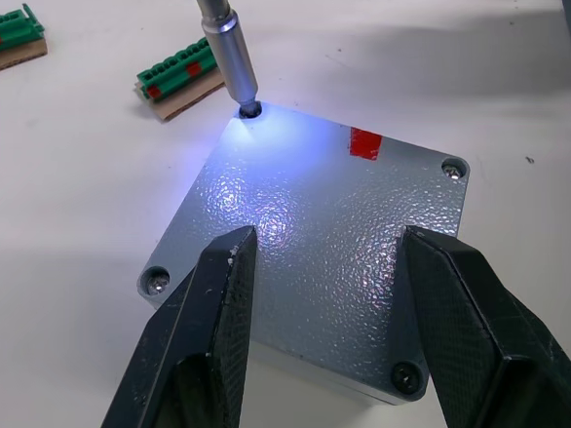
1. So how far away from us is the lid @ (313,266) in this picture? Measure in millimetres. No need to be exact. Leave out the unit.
97
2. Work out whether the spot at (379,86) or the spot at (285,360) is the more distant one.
spot at (379,86)
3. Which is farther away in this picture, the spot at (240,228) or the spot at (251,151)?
spot at (251,151)
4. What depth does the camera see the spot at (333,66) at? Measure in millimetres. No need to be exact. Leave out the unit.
209
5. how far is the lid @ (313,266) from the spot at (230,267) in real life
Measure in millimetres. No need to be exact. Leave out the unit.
28
